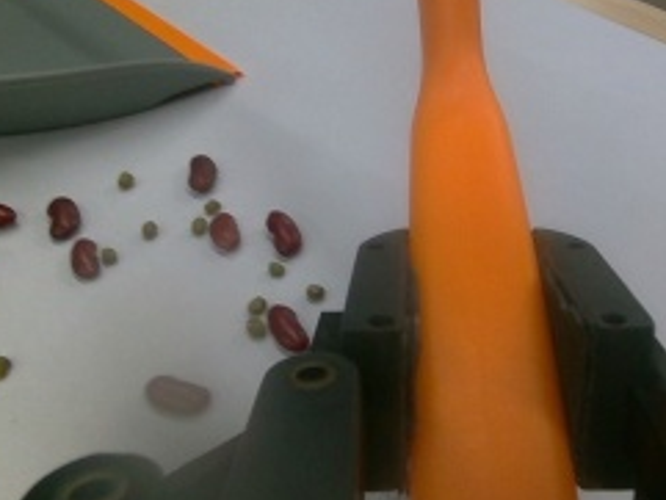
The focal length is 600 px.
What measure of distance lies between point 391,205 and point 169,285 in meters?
0.075

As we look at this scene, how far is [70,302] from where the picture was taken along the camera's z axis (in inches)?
6.83

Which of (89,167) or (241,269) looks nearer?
(241,269)

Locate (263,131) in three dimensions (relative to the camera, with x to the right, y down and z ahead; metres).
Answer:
(-0.025, -0.044, 0.230)

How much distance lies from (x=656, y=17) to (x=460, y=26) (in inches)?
13.44

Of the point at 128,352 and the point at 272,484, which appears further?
the point at 128,352

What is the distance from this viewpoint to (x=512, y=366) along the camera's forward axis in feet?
0.227

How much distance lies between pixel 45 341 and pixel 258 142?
3.88 inches

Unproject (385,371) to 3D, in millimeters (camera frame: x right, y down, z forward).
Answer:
(6, 14, 71)

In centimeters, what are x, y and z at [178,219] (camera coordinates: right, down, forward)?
(-4.7, -1.0, 19.6)

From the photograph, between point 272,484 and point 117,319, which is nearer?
point 272,484

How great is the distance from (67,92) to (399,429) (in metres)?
0.180

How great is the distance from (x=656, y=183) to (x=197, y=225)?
172 mm

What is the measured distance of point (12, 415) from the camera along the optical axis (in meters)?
0.151

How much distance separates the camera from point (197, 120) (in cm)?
23.2

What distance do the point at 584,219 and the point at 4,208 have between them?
0.186 m

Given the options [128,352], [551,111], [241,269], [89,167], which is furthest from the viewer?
[551,111]

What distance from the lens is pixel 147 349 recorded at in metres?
0.164

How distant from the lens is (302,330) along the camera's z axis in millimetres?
168

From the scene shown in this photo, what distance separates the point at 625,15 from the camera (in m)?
0.369

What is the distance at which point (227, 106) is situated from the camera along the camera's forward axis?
0.784 feet

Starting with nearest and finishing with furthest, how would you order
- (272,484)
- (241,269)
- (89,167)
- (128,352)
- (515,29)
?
(272,484)
(128,352)
(241,269)
(89,167)
(515,29)

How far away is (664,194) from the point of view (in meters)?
0.217
